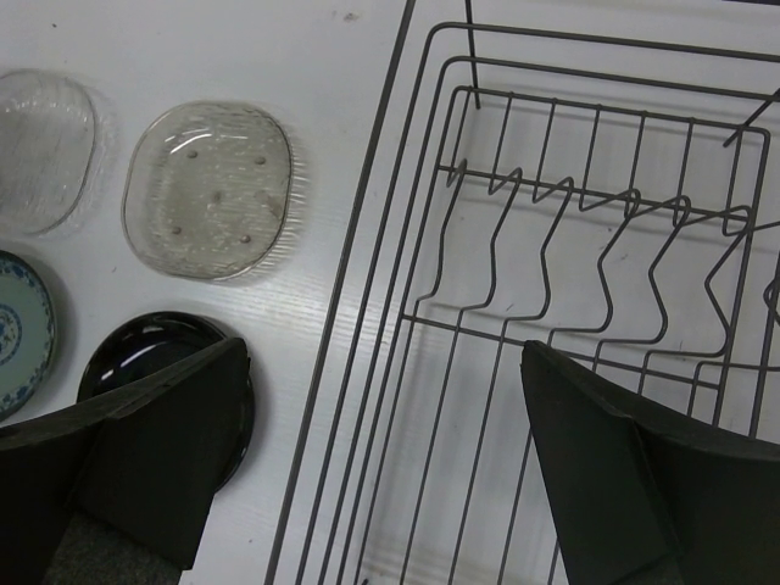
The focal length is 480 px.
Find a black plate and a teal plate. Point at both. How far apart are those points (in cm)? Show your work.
Black plate: pixel (155, 340), depth ≈ 37.3 cm
Teal plate: pixel (26, 301), depth ≈ 40.3 cm
Offset across the image ≈ 13.0 cm
Depth offset = 40.3 - 37.3 = 3.0 cm
Distance = sqrt(offset across the image^2 + depth offset^2) = sqrt(13.0^2 + 3.0^2) = 13.3 cm
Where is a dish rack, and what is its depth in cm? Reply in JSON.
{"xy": [573, 201], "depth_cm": 34.0}
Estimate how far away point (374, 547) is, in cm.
33.6
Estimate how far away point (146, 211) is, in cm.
39.9
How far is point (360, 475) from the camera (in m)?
0.344
